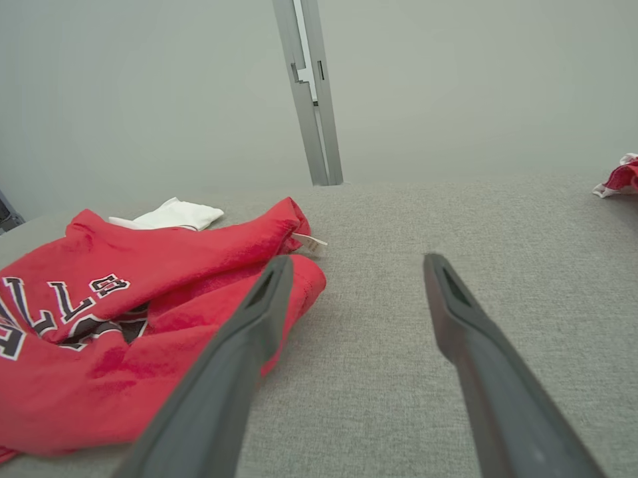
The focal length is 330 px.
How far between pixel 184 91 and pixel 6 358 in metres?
0.662

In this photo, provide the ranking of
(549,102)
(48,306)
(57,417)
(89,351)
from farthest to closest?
(549,102), (48,306), (89,351), (57,417)

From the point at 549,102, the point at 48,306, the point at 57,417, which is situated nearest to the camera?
the point at 57,417

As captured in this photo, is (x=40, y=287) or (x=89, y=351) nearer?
(x=89, y=351)

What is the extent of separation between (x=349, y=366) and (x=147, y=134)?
80.9 cm

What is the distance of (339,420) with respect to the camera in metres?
0.182

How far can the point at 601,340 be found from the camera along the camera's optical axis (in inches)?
7.30

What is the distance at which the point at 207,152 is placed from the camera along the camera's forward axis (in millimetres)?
802

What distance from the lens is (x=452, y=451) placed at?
0.518ft

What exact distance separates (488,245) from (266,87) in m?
0.582

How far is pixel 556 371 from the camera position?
6.93 inches

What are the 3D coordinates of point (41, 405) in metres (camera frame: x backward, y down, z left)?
(-0.186, 0.093, 0.154)

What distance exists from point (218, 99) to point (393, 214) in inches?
21.77

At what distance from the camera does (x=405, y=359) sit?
0.202 m

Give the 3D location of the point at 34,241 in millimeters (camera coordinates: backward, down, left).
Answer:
(-468, 4, 391)

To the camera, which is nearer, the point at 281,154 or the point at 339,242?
the point at 339,242

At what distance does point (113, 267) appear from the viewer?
325mm

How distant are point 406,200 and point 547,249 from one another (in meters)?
0.160

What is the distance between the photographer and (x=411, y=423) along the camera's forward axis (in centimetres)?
17.2

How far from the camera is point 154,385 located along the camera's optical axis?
19.5 centimetres

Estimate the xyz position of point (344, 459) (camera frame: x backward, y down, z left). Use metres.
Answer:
(-0.166, 0.113, -0.013)

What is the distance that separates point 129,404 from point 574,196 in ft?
1.402

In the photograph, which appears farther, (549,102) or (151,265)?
(549,102)
